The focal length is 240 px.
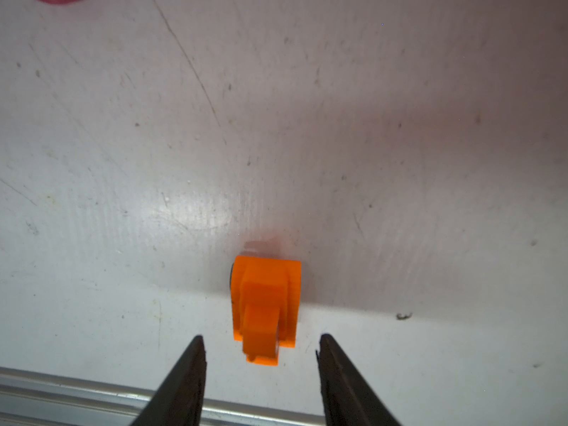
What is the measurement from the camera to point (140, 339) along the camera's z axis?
13.4 centimetres

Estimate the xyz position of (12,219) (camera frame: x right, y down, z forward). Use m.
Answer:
(-0.139, 0.003, 0.108)

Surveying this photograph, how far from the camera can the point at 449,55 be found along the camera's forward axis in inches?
3.49

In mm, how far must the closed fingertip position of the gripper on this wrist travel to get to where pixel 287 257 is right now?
38

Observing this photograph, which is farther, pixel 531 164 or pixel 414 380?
pixel 414 380

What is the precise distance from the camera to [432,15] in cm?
8.4

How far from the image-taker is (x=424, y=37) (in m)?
0.087

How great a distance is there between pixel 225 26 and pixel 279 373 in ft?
0.531

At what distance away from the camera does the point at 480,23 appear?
0.281 feet

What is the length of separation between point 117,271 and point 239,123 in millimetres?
97

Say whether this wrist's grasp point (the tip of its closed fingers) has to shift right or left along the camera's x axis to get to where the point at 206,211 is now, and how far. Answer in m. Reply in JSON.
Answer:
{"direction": "left", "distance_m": 0.027}

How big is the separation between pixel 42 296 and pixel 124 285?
0.178 feet

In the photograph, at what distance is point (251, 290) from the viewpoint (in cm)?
9.2

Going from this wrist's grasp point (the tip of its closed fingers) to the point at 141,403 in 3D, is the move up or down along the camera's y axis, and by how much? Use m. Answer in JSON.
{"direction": "down", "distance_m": 0.069}

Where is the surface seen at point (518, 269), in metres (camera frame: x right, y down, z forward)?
(0.102, 0.023, 0.117)

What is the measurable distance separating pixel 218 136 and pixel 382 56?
0.216ft

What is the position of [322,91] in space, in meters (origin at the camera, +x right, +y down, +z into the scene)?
(0.014, -0.042, 0.091)

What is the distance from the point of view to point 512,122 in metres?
0.096

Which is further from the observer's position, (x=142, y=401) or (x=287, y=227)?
(x=142, y=401)

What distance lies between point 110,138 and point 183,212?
0.042m

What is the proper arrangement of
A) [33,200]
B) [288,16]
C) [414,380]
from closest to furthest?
1. [288,16]
2. [33,200]
3. [414,380]

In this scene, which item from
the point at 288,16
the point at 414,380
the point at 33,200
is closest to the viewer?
the point at 288,16

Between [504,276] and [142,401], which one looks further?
[142,401]

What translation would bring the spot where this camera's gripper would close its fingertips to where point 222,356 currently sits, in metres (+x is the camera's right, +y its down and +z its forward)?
(-0.028, 0.028, 0.043)

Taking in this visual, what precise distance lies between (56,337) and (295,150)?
0.583ft

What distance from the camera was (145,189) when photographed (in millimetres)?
103

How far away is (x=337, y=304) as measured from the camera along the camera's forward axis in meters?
0.124
